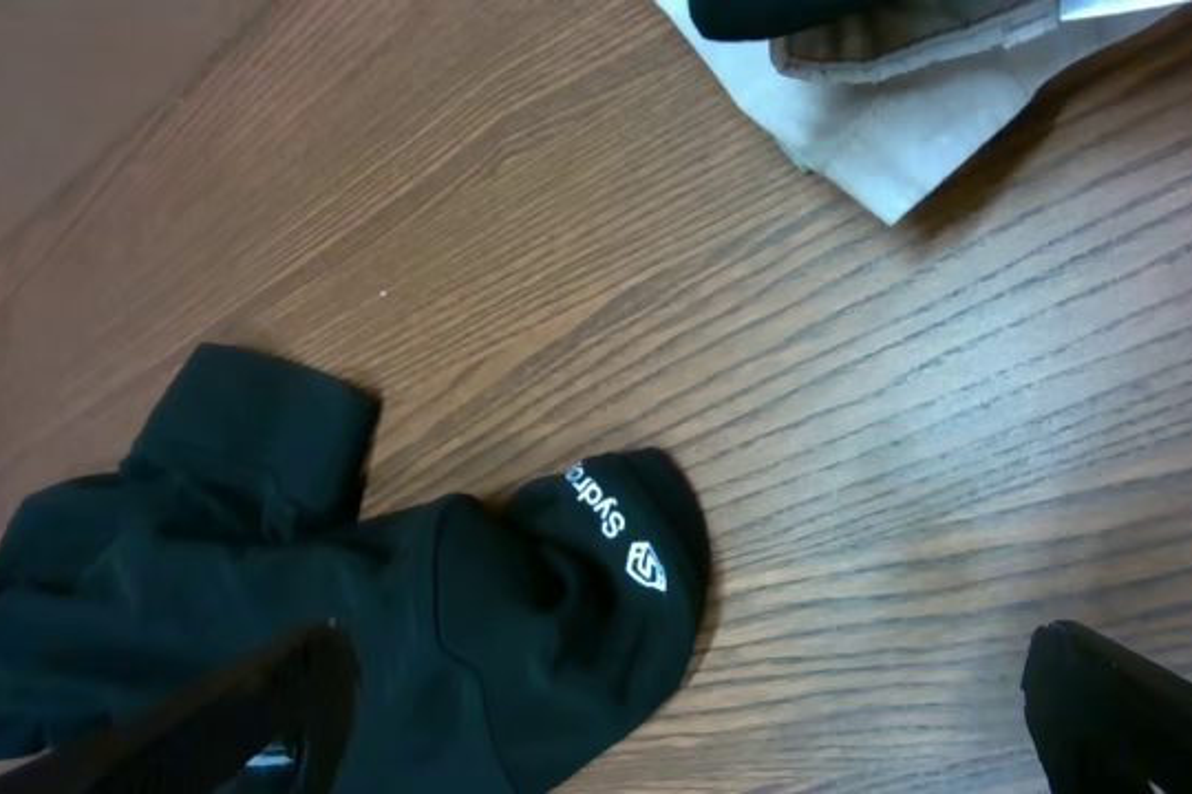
**Say someone nudges the sleeve at pixel (250, 448) straight away from the middle of the picture. Would it slide right or left?
A. left
B. right**
A

**Would rotating the camera to the right push the sleeve at pixel (250, 448) further from the centre of view?
A. no
B. yes**
B

